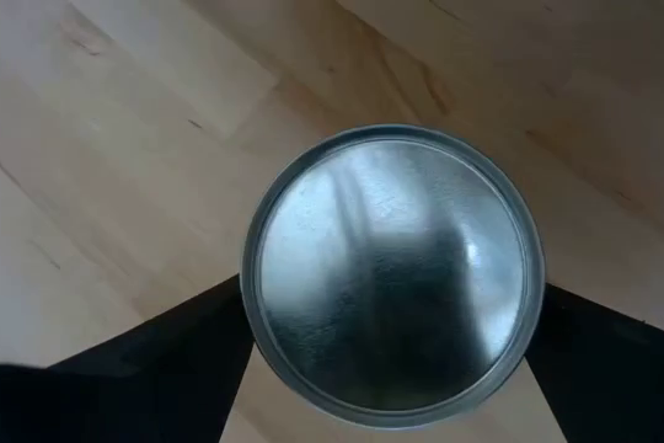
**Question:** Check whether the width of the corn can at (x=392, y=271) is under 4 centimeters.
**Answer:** Nope.

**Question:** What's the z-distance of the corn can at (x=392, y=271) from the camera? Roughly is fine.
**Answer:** About 9 centimeters.

